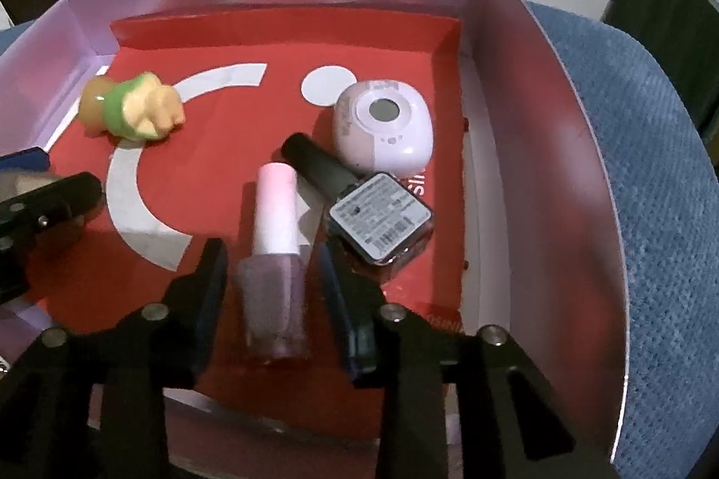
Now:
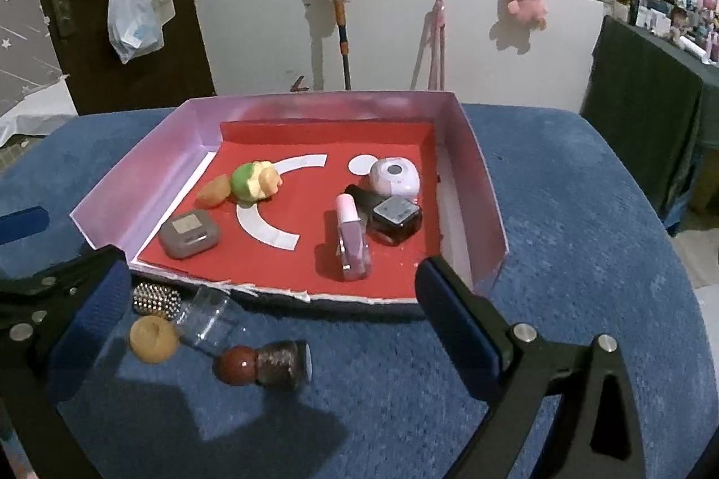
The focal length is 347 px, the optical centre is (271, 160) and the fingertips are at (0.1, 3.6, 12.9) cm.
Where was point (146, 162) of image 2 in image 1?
[14, 86]
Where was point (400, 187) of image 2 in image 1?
[393, 151]
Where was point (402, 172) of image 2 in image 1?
[400, 118]
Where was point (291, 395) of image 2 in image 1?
out of view
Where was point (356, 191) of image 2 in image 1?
[306, 152]
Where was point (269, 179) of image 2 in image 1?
[160, 108]
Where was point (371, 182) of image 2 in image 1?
[337, 131]
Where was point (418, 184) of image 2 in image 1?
[429, 142]
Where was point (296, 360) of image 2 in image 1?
out of view
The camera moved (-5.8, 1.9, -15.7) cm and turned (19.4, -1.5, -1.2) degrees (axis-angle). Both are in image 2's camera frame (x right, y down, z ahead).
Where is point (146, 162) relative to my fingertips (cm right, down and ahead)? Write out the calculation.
In image 1: (14, 86)
Lens distortion: too large to triangulate
Estimated depth ≈ 35.1 cm
Right of the camera ≈ -13.3 cm
Down from the camera ≈ 0.2 cm
Offset = (right, down, depth) − fingertips = (-13.3, 0.2, 35.1) − (0.1, 3.6, 12.9) = (-13.4, -3.4, 22.2) cm
If I closed now, would that point be between the fingertips? no
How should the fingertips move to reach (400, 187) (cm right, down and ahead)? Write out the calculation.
In image 1: (393, 151)
Lens distortion: small
Corrected for the turn = (393, 151) rotated by (-19.4, 1.5, 1.2) degrees = (409, 276)
Disparity in y = 276 − 187 = 89 px
Pixels from centre = 276 − 160 = 116 px
Depth = (focal length × move down − pixels from centre × move ahead) / disparity = (347 × 1.9 − 116 × (-15.7)) / 89 = (659.3 − (-1821.2)) / 89 = 2480.5 / 89 = 27.9 cm
Right of the camera ≈ 10.9 cm
Down from the camera ≈ 2.3 cm
Offset = (right, down, depth) − fingertips = (10.9, 2.3, 27.9) − (0.1, 3.6, 12.9) = (10.8, -1.3, 15.0) cm
If I closed now, would that point be between the fingertips? no
